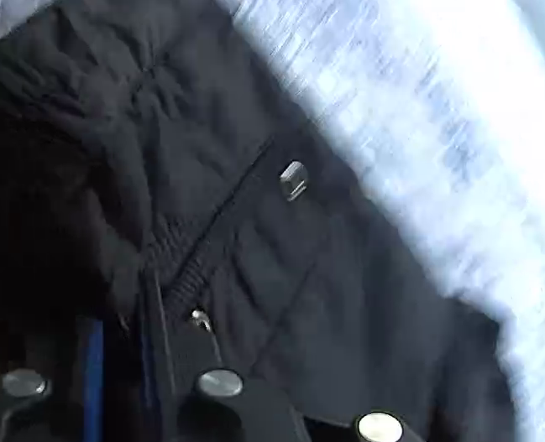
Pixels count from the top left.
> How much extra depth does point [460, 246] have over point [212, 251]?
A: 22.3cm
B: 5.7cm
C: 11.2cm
A
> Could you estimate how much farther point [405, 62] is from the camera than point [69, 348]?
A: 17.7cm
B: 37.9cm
B
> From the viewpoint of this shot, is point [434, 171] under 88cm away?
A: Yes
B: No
A
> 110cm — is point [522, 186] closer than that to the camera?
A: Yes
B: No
A
